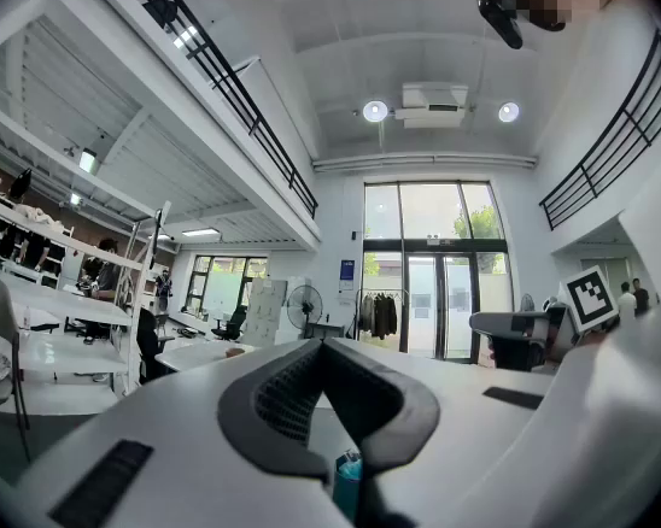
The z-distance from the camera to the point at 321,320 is thirteen feet.
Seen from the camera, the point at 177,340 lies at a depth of twelve feet.
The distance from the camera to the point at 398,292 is thirteen feet.
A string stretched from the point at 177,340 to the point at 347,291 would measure fourteen feet.
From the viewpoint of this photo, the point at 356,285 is thirteen feet away.
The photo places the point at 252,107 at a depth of seven feet.
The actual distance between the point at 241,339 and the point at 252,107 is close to fifteen feet.
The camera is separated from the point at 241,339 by thirteen feet.
